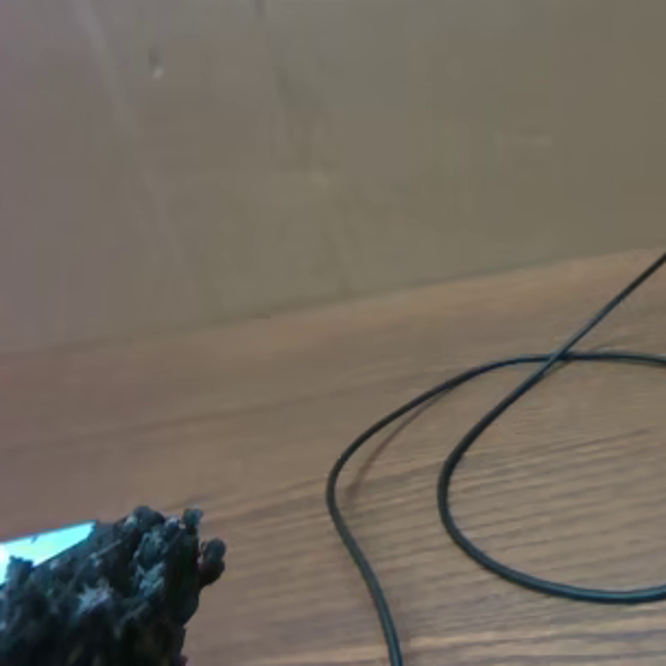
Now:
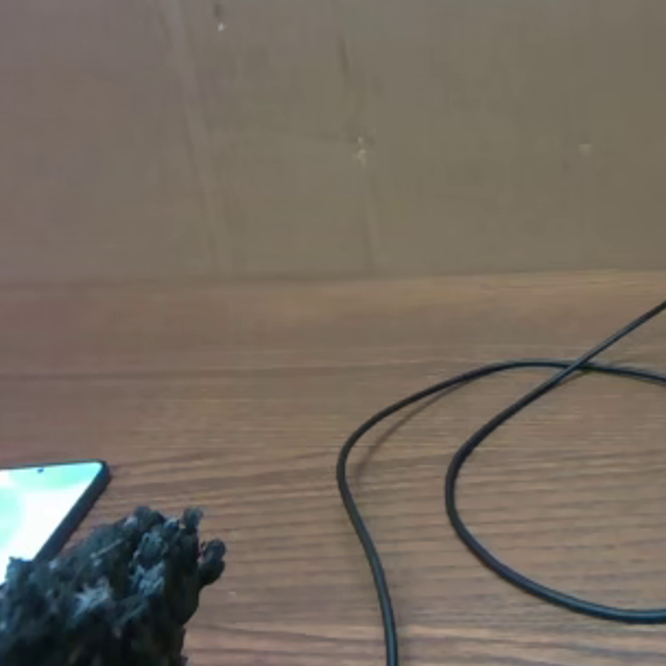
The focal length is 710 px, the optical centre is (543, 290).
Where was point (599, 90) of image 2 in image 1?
[544, 81]
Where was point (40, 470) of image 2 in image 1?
[34, 539]
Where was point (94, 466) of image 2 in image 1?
[88, 526]
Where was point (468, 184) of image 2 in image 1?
[429, 193]
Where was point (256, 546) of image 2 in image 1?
[257, 582]
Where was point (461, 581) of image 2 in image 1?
[462, 587]
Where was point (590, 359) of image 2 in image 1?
[569, 348]
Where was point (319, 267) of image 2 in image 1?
[295, 297]
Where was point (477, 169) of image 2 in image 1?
[435, 177]
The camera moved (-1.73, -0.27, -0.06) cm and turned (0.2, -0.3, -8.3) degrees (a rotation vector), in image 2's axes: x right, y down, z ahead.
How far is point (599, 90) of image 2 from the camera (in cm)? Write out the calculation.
Same point in image 1: (544, 81)
Lens distortion: small
Corrected for the turn = (544, 81) rotated by (-0.2, 0.3, 8.3) degrees = (578, 86)
Parallax in x = 578 − 599 = -21 px
Pixels from centre = 578 − 543 = 35 px
Depth = (focal length × move right − pixels from centre × move ahead) ÷ parallax = (710 × (-1.73) − 35 × (-0.06)) ÷ (-21) = (-1228.3 − (-2.1)) ÷ (-21) = -1226.2 ÷ (-21) = 58.4 cm
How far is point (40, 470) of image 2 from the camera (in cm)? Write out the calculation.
Same point in image 1: (34, 539)
Lens distortion: too large to triangulate
Estimated depth ≈ 41.1 cm
